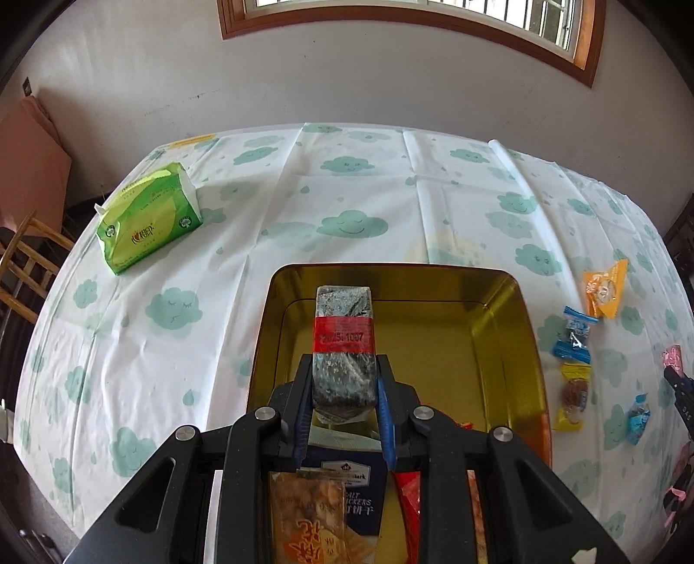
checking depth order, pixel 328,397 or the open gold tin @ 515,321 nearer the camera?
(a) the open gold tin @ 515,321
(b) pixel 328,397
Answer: (b) pixel 328,397
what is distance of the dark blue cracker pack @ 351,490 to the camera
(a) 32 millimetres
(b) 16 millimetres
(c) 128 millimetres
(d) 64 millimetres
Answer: (c) 128 millimetres
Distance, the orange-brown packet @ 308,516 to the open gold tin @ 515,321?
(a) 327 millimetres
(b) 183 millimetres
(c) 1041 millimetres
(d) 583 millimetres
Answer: (b) 183 millimetres
